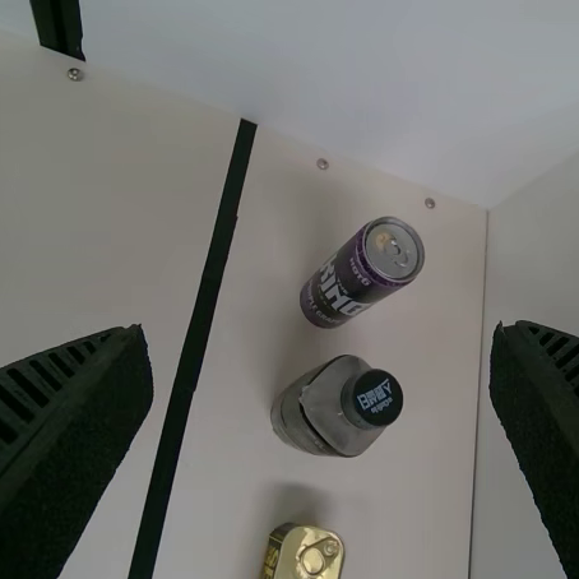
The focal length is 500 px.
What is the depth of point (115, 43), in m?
0.464
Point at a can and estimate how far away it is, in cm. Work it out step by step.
Location: (379, 260)
Edges: (339, 250), (381, 297)
Size in the image = √((381 - 339)² + (297 - 250)²) = 63 px
Actual size ≈ 5.2 cm
Distance from the camera = focal length · actual size / size in the image = 500 · 5.2 / 63 = 41.3 cm
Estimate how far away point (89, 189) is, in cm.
45.5
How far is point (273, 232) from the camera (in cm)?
51.7
